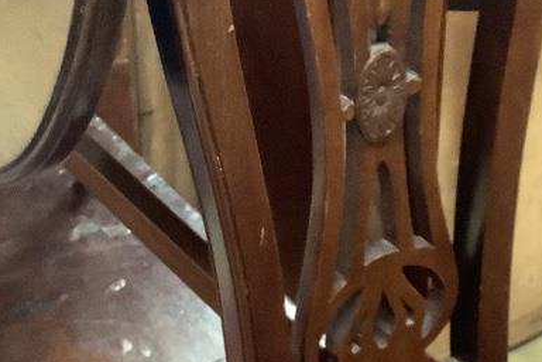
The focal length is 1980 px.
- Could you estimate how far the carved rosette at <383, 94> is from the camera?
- 39.5 inches
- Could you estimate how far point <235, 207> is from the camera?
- 38.3 inches
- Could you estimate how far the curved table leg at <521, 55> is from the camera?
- 41.8 inches
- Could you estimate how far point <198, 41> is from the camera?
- 36.5 inches
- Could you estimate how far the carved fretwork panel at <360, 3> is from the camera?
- 38.5 inches
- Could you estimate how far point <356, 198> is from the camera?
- 40.6 inches
